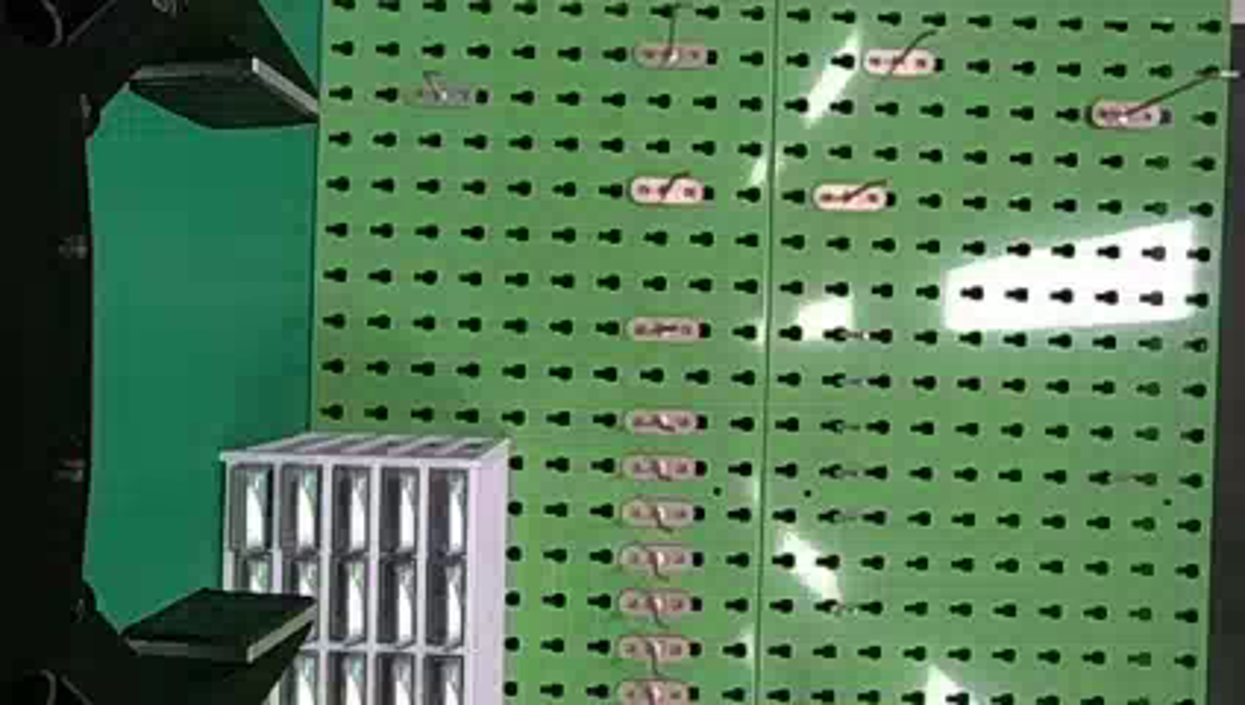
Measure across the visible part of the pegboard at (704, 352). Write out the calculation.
Real span ≈ 98.3 cm
Opposite edges: (318, 352), (1214, 352)
Span in pixels = 1214 - 318 = 896 px
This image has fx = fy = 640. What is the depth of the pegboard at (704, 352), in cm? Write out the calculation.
Distance = focal length * real span / span in pixels = 640 * 98.3 / 896 = 70.2 cm
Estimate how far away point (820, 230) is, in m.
0.69
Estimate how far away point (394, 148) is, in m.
0.69
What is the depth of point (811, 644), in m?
0.69
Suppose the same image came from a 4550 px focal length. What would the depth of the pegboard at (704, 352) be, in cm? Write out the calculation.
Distance = focal length * real span / span in pixels = 4550 * 98.3 / 896 = 499.2 cm
